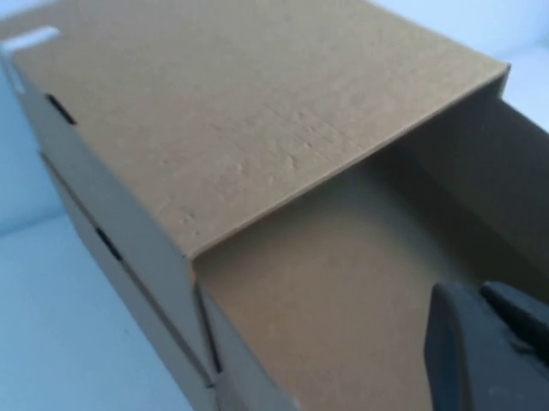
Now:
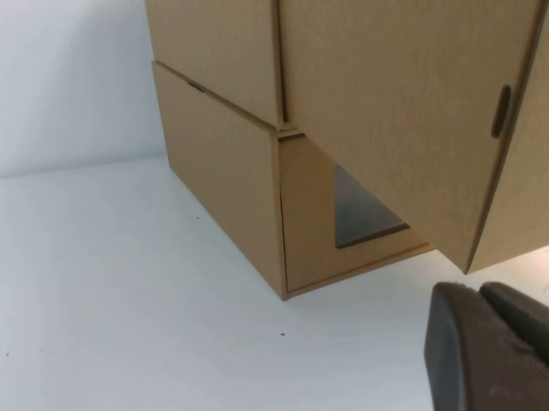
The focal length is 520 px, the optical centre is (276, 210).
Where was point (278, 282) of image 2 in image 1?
out of view
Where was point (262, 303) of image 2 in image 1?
out of view
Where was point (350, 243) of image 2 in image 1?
out of view
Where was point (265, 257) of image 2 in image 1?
out of view
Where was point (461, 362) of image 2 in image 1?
on the gripper
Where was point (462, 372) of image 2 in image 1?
on the gripper
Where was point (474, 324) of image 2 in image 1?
on the gripper
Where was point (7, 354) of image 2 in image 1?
out of view
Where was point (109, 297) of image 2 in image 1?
out of view
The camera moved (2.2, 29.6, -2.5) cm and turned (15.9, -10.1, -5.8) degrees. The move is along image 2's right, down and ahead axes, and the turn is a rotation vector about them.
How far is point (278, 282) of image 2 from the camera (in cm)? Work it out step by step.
In image 1: out of view, so can't triangulate
Estimated depth: about 40.9 cm
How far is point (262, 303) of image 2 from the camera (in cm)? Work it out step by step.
In image 1: out of view, so can't triangulate
Estimated depth: about 40.7 cm
